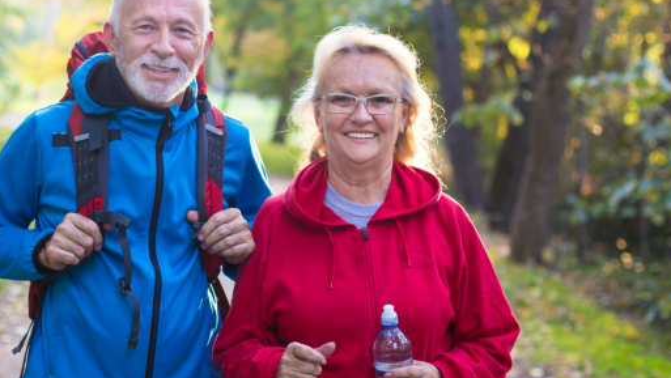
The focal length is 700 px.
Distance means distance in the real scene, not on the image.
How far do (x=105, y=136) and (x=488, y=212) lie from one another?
46.2 feet

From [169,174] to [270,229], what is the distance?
15.2 inches

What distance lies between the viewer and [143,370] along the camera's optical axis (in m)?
2.18

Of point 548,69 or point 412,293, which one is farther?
point 548,69

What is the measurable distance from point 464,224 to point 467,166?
13.5 metres

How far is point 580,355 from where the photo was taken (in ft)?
23.6

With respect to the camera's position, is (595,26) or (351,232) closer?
(351,232)

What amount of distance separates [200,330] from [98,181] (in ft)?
1.97

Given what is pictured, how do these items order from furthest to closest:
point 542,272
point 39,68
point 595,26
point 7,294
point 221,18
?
point 221,18, point 39,68, point 595,26, point 542,272, point 7,294

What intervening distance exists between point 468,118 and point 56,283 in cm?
1088

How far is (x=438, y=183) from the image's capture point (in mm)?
2408

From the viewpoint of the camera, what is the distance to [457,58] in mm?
14905

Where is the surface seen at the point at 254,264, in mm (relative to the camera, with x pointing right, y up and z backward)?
(-268, -250, -2284)

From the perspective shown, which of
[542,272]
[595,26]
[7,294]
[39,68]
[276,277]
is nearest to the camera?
[276,277]

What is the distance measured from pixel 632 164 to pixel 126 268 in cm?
1125

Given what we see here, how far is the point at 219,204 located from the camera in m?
2.39

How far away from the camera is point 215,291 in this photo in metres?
2.58

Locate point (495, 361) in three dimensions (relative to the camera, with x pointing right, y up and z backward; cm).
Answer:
(51, -56, -229)

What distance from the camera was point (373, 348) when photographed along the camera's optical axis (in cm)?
217

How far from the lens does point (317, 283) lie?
221 centimetres

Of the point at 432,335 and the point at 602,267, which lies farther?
the point at 602,267

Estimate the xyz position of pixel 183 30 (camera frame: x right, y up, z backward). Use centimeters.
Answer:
(-52, 55, -239)

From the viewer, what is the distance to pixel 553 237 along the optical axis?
14308 millimetres
